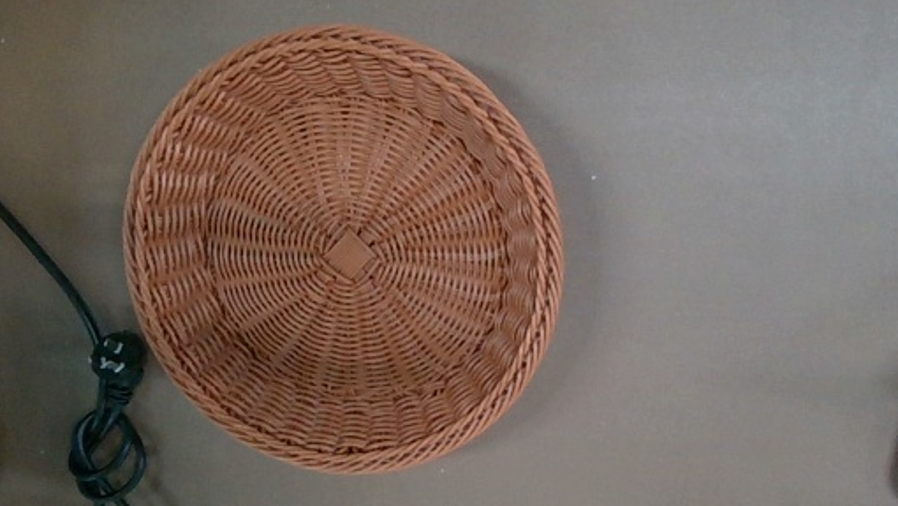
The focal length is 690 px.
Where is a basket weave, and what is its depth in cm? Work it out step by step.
Pixel: (345, 245)
Endpoints: (344, 27), (344, 471)
Span in the image = 471 - 27 = 444 px
Physical span: about 28.9 cm
Distance from the camera = focal length * physical span / span in the image = 690 * 28.9 / 444 = 44.9 cm
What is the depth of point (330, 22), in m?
0.460
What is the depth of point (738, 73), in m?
0.445
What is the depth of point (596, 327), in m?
0.491
